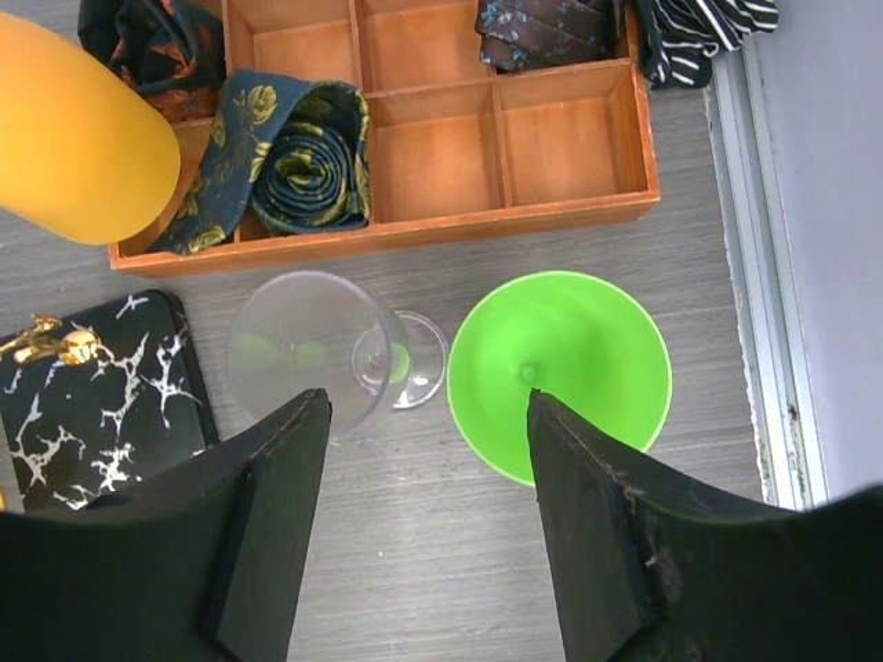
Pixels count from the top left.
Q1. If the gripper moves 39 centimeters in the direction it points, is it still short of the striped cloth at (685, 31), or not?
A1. No

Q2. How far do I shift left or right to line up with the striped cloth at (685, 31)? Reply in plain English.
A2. Around 16.2 centimeters right.

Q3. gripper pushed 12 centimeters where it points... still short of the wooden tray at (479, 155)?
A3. Yes

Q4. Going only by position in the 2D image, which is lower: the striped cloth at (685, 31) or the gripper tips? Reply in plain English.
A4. The gripper tips are lower in the 2D image.

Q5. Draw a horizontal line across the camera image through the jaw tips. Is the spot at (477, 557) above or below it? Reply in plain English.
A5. In the camera image, the spot at (477, 557) is below the jaw tips.

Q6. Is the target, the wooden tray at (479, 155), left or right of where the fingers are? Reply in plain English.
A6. Right!

